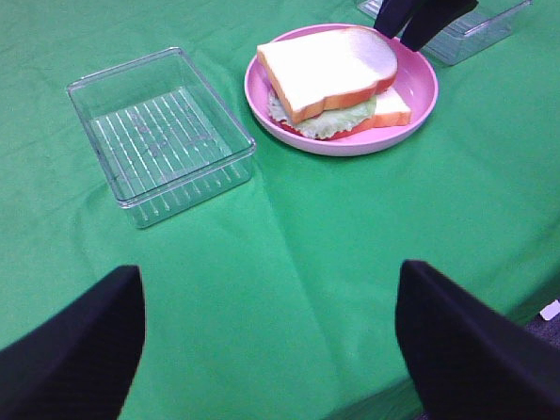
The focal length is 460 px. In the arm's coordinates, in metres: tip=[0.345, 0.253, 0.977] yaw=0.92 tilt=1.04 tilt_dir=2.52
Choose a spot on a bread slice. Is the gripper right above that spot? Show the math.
Bread slice: at (333, 69)
Going straight down, the gripper lands: below the picture
Gap right in the picture ~ 0.065 m
Gap up in the picture ~ 0.344 m
Picture right, in the arm's axes = (cos(yaw), sin(yaw)) = (cos(0.92), sin(0.92)) = (0.606, 0.796)
Picture up, in the arm's axes = (-sin(yaw), cos(yaw)) = (-0.796, 0.606)
Move = gap right * picture right + gap up * picture up = 0.065 * (0.606, 0.796) + 0.344 * (-0.796, 0.606) = (-0.234, 0.260) m
Goal = tip + move = (0.345, 0.253) + (-0.234, 0.260) = (0.111, 0.513) m
Length of the move = sqrt((-0.234)**2 + 0.260**2) = 0.350 m
Lined up (within 0.02 m)? 0.350 >= 0.02, so no
